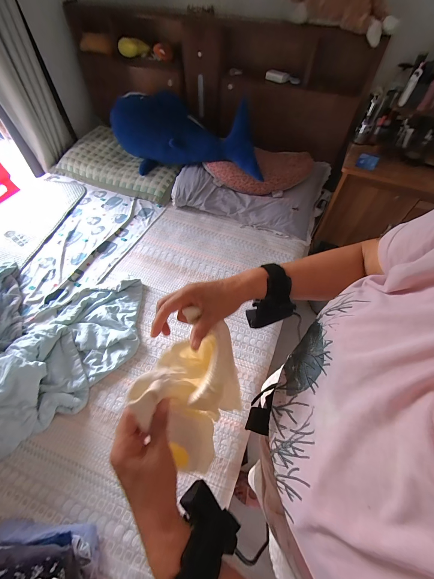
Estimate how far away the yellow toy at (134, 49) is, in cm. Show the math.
Edge pixels: (117, 46), (150, 50)
Physical size ≈ 15.9 cm
Apparent size = √((150 − 117)² + (50 − 46)²) = 33 px
Focal length ≈ 240 px
Distance from the camera = focal length × physical size ÷ apparent size = 240 × 15.9 ÷ 33 = 115.6 cm
